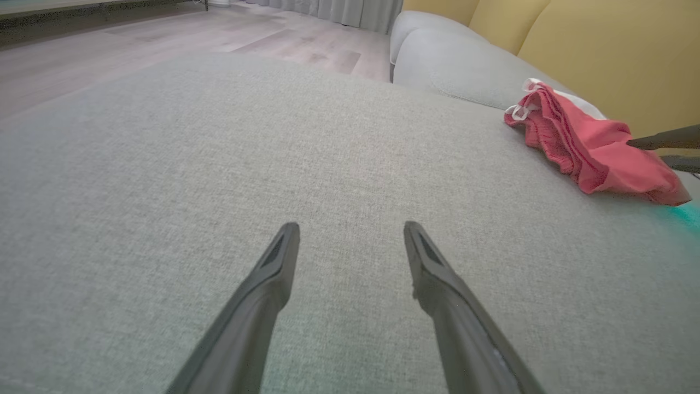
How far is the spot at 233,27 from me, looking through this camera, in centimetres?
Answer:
Estimated at 207.1 centimetres.
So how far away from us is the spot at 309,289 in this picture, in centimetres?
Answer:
Around 14.4 centimetres.
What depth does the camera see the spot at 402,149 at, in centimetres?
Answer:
Somewhere near 24.4 centimetres.
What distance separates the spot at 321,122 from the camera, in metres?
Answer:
It's 0.255 metres away.
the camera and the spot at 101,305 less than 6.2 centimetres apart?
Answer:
No.
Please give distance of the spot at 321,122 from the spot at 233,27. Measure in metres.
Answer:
About 2.439 metres apart.
